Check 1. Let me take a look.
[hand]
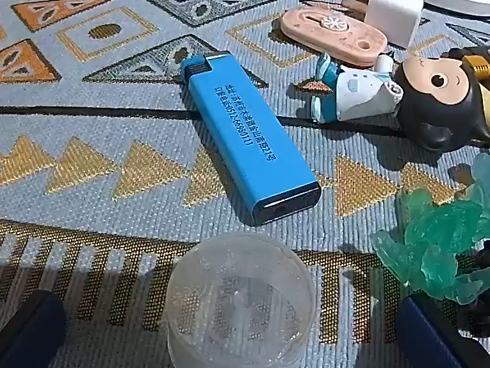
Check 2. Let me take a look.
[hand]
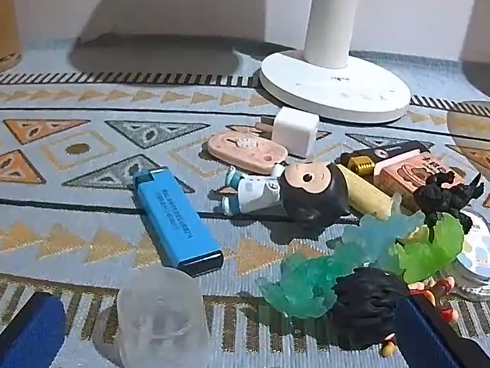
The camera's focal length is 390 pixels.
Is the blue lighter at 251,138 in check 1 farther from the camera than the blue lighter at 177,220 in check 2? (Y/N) N
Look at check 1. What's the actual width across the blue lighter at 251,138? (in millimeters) 25
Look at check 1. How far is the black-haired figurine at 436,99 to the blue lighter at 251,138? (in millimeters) 69
